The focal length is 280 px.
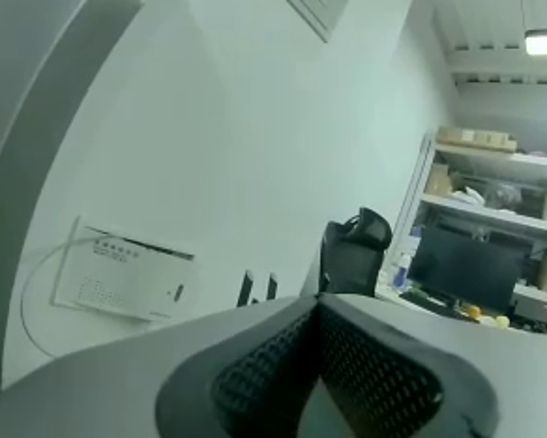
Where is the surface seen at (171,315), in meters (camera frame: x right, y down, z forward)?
(-0.274, 0.262, 0.768)

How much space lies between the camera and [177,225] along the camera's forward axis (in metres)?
0.740

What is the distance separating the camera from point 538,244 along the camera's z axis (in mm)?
1662

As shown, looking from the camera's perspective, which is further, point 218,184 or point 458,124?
point 458,124

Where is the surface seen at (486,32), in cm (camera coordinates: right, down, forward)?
(172.4, -147.0, 156.3)

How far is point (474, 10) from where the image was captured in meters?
1.414

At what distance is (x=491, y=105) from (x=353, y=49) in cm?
221.1

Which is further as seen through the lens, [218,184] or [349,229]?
[349,229]

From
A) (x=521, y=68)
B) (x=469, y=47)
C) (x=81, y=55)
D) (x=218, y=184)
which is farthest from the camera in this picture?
(x=469, y=47)

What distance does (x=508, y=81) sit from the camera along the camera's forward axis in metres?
1.964

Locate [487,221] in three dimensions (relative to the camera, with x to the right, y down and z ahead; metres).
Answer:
(1.653, 0.096, 1.853)

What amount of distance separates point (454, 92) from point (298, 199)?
2.385 m

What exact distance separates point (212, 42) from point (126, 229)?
499mm

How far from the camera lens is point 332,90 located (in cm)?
91.1

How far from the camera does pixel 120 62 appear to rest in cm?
52.3

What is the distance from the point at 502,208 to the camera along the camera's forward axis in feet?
6.335

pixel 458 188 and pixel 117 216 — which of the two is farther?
pixel 458 188

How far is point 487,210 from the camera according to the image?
1597 millimetres

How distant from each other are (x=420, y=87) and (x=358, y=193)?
101.7cm

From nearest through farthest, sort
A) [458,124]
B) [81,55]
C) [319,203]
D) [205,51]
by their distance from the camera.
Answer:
[81,55], [205,51], [319,203], [458,124]

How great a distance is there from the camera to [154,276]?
0.725 meters

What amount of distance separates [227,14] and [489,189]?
98.02 inches

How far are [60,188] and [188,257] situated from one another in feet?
1.166
